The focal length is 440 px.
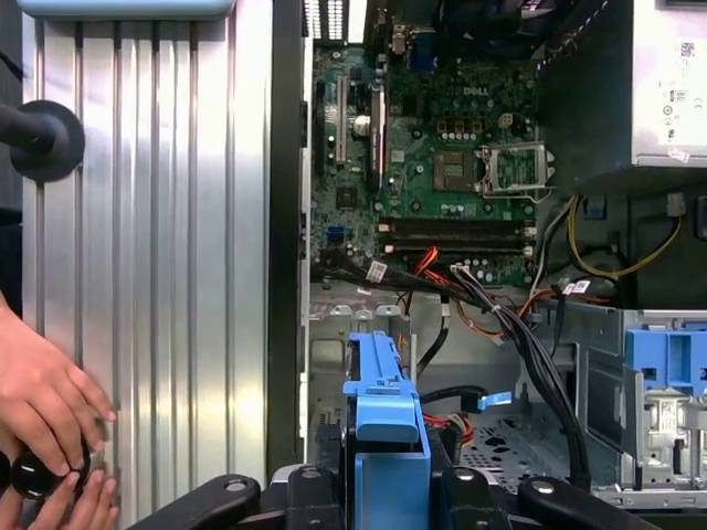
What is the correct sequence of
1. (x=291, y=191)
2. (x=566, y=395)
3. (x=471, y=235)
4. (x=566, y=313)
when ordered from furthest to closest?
(x=471, y=235) > (x=566, y=313) > (x=566, y=395) > (x=291, y=191)

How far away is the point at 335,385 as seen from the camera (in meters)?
0.46

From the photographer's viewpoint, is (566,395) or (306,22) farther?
(566,395)

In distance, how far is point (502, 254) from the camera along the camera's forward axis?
451 mm

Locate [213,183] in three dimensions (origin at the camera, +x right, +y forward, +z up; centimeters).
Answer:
(-14.4, 45.9, 9.0)

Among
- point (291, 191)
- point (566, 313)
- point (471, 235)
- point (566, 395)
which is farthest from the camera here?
point (471, 235)

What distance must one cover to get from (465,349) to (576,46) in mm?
309

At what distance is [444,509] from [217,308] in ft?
1.30

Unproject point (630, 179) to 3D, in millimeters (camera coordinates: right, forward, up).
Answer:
(235, 366, 76)

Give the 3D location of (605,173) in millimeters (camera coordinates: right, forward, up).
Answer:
(203, 347, 77)

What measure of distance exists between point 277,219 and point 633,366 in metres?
0.26

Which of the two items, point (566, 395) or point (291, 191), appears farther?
point (566, 395)

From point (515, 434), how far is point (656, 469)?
0.427ft

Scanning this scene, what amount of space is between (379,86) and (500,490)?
34.8 cm

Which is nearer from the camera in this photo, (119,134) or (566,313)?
(566,313)

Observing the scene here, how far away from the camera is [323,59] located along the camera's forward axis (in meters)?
0.45

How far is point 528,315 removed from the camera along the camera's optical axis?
1.414 feet

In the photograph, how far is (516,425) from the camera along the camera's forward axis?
46.0 cm

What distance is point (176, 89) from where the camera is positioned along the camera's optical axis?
1.503 ft

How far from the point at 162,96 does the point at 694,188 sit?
0.51 metres

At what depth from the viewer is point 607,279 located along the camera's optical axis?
0.43m

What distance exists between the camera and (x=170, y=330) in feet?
1.51

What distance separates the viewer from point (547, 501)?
100 mm
